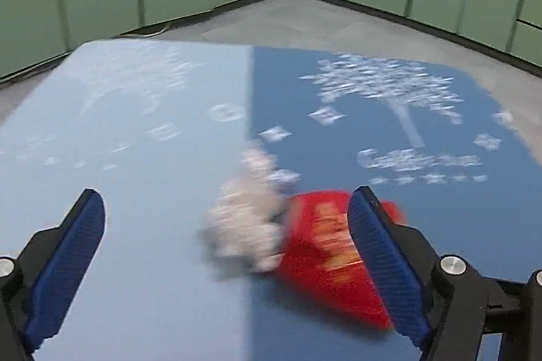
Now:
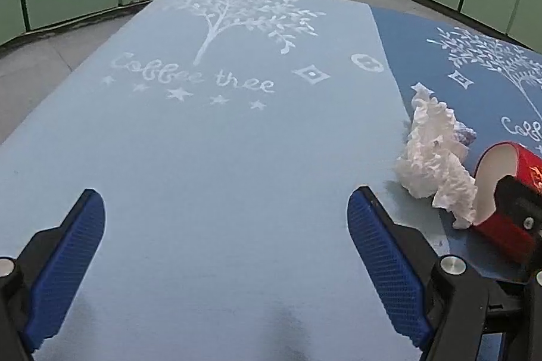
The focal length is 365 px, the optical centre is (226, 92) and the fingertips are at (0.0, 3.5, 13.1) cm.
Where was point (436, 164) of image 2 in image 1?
[224, 218]
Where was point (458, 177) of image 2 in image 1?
[243, 230]
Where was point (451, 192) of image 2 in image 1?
[234, 243]
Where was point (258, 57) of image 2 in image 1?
[124, 120]
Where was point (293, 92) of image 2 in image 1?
[145, 151]
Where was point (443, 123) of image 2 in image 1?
[248, 177]
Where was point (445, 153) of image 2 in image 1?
[237, 208]
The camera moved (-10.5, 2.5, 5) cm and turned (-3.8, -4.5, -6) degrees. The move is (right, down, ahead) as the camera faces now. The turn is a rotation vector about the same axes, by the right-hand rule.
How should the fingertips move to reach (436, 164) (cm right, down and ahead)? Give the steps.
In image 1: (224, 218)
Lens distortion: too large to triangulate
Depth by eye ≈ 17.2 cm
Right of the camera ≈ 11.4 cm
Down from the camera ≈ 3.9 cm
From the fingertips = (right, down, depth) - fingertips = (11.4, 3.9, 17.2) - (0.0, 3.5, 13.1) = (11.4, 0.4, 4.1) cm
Is that point where the fingertips would close? no
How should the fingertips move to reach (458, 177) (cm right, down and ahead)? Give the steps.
In image 1: (243, 230)
Lens distortion: too large to triangulate
Depth by eye ≈ 16.3 cm
Right of the camera ≈ 12.4 cm
Down from the camera ≈ 4.6 cm
From the fingertips = (right, down, depth) - fingertips = (12.4, 4.6, 16.3) - (0.0, 3.5, 13.1) = (12.4, 1.1, 3.2) cm
Is that point where the fingertips would close? no
